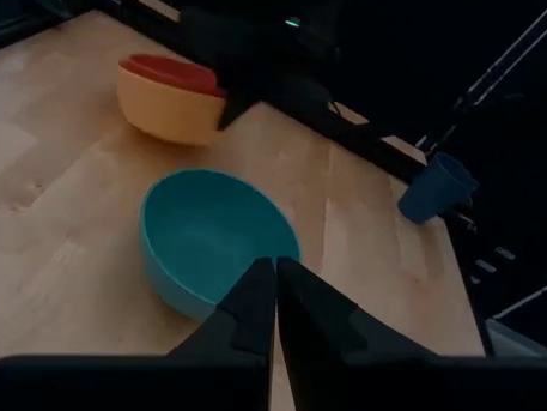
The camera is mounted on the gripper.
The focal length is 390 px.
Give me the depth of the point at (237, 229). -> About 39.2cm
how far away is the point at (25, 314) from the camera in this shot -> About 26.7cm
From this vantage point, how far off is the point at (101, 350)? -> About 27.9cm
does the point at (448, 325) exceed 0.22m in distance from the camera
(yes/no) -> Yes
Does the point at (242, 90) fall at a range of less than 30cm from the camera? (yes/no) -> No
